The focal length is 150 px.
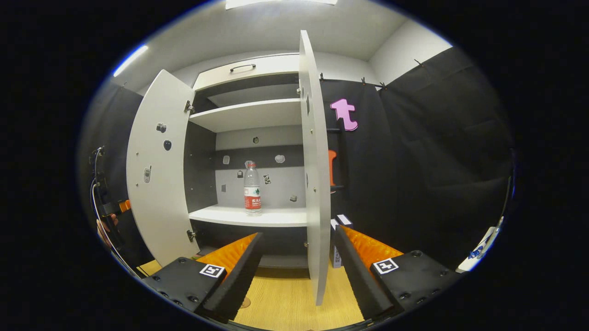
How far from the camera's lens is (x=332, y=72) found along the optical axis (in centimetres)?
136.5

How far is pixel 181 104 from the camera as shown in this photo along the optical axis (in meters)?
0.41

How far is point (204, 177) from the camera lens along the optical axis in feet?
2.09

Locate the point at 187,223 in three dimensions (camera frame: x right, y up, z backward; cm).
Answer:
(-43.5, -24.8, -44.0)

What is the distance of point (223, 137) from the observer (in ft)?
2.45

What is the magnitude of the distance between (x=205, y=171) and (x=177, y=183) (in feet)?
0.73

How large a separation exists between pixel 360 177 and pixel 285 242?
656mm

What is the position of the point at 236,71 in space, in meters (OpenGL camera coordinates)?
(-0.250, 0.480, -0.466)

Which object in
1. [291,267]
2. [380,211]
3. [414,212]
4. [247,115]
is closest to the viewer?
[291,267]

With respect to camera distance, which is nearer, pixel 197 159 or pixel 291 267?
pixel 291 267

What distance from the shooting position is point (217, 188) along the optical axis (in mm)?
752

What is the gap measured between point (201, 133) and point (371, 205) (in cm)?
114.3

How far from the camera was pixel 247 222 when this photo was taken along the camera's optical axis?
1.582 ft

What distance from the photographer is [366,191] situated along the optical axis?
0.90 metres

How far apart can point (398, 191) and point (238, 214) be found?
103.9 centimetres

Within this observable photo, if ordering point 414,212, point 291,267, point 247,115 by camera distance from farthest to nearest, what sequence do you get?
1. point 414,212
2. point 247,115
3. point 291,267

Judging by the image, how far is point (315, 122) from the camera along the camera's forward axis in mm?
197

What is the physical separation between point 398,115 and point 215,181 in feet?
4.38

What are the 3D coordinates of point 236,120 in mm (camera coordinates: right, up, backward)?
(-262, 250, -593)

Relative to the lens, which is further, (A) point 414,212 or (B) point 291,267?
(A) point 414,212

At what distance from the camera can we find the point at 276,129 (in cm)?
73.9

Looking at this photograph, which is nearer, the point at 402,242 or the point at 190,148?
the point at 190,148

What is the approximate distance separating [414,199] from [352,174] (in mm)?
505
